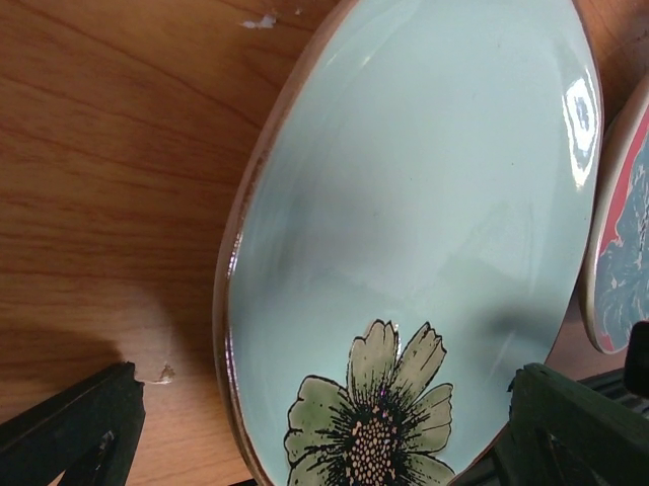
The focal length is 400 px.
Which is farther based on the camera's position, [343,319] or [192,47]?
[343,319]

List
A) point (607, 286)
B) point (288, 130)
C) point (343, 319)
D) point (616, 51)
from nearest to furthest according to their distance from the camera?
point (288, 130)
point (343, 319)
point (616, 51)
point (607, 286)

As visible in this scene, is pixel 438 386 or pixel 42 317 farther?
pixel 438 386

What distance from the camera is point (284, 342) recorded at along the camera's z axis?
113mm

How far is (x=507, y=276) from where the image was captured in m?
0.191

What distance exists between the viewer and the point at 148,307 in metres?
0.097

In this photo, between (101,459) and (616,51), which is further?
(616,51)

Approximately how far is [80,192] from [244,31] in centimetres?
5.2

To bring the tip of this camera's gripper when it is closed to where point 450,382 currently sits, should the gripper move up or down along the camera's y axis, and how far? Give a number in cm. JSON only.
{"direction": "down", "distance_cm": 2.7}

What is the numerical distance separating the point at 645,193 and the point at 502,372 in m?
0.190

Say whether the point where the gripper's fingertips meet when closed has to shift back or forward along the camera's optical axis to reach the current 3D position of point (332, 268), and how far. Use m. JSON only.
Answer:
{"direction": "forward", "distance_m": 0.029}

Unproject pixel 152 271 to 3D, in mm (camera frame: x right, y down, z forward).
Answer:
(-41, 7, 95)

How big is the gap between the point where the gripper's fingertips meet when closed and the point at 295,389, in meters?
0.026

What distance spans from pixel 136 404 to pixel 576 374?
351 millimetres

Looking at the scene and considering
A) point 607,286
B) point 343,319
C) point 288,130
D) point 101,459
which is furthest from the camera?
point 607,286

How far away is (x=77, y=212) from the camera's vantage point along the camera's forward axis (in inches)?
3.26

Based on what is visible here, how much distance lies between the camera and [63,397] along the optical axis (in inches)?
2.89

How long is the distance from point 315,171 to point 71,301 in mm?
67

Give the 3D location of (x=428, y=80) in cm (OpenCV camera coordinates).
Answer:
(3.4, -5.3, 12.7)

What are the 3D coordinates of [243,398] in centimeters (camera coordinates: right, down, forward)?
(-1.9, 3.9, 9.9)

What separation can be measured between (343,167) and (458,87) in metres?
0.055

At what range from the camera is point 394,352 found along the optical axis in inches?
5.93

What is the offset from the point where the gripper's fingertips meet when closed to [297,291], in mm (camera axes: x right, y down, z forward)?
(-8, -21, 19)

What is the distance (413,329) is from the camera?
0.156m

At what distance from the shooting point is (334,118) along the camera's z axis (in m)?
0.109

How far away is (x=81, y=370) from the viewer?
0.091 m

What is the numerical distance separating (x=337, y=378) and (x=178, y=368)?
0.051 m
